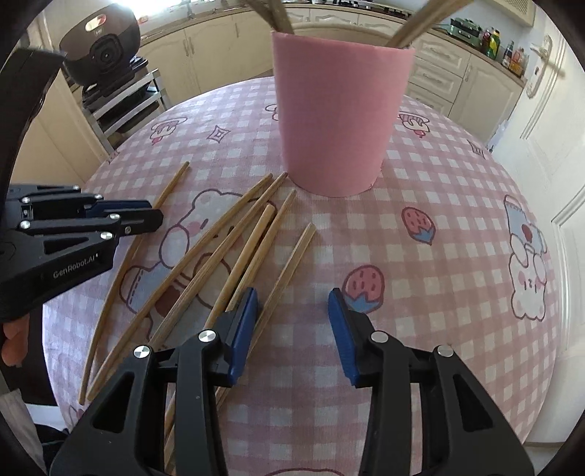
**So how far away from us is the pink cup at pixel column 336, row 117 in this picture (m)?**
That's 0.103 m.

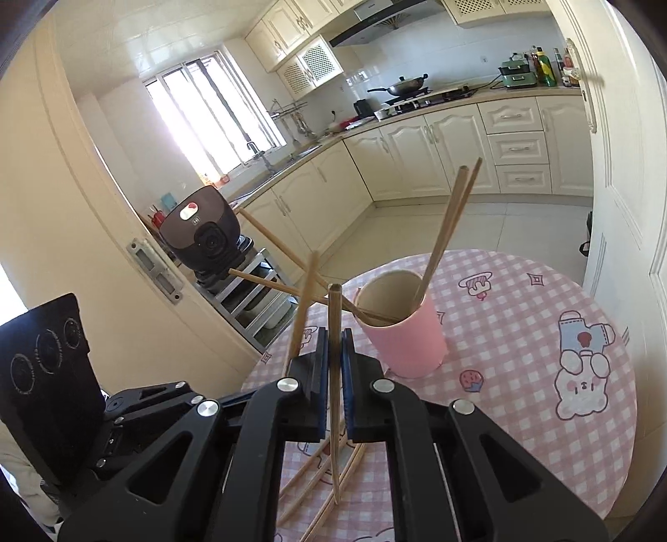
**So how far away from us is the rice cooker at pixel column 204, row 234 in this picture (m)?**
That's 0.830 m.

